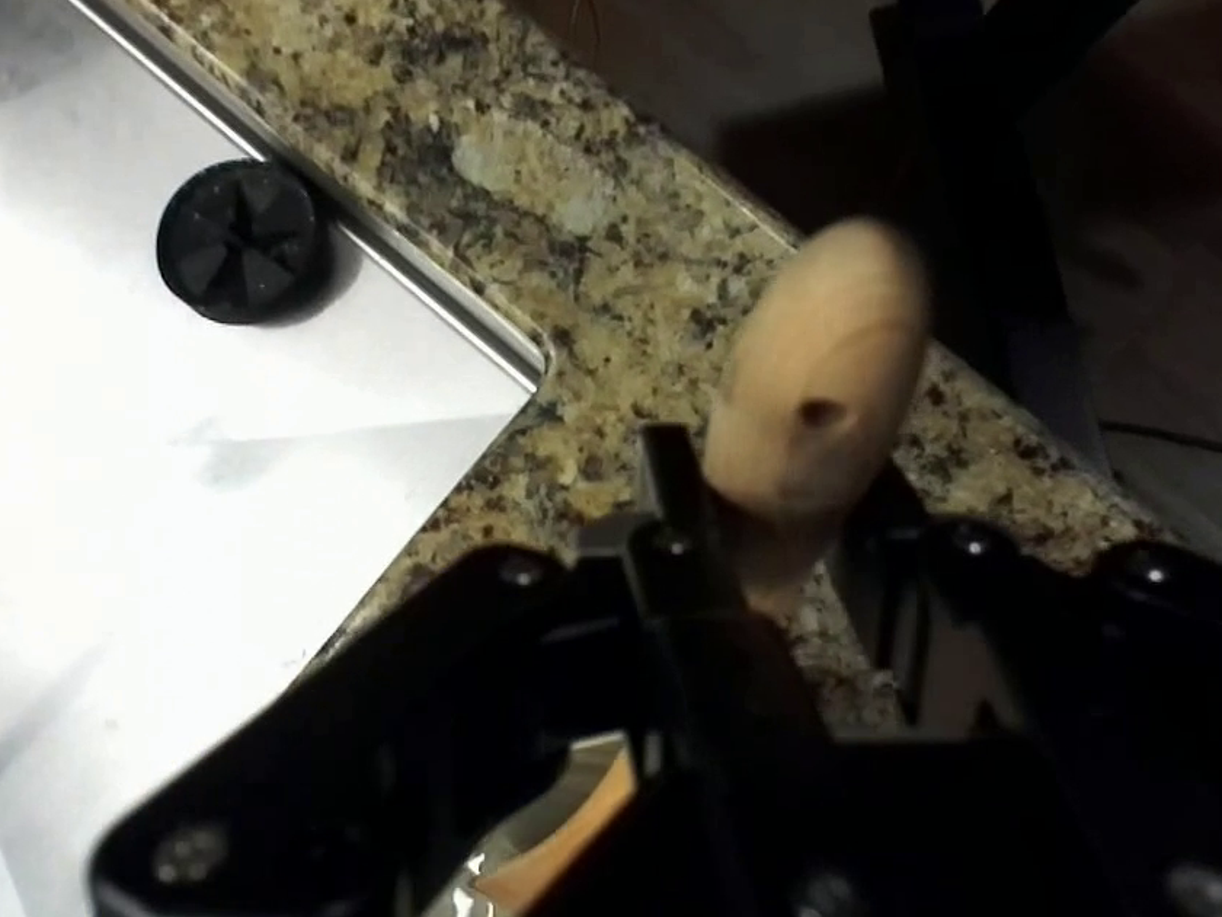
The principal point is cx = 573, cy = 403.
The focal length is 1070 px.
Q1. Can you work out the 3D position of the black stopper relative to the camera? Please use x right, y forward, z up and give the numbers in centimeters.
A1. (-16.5, 52.8, 7.8)

